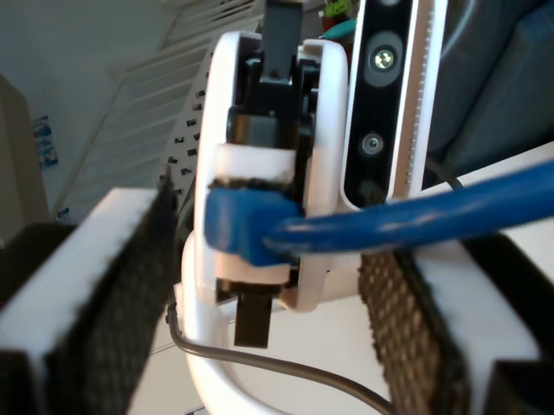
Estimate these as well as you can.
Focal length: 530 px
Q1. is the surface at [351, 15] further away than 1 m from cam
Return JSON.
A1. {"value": true}

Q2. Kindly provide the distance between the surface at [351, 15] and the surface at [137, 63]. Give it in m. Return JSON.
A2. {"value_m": 1.47}

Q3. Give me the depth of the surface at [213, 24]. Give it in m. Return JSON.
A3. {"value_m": 3.57}

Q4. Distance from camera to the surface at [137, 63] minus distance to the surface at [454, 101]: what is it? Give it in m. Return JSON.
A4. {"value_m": 2.25}

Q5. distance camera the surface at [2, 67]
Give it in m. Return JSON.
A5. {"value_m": 3.35}

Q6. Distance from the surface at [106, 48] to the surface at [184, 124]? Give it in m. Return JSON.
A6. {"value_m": 0.68}

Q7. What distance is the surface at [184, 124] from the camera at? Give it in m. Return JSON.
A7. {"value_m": 3.60}

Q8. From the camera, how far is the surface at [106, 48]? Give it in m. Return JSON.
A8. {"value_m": 3.44}

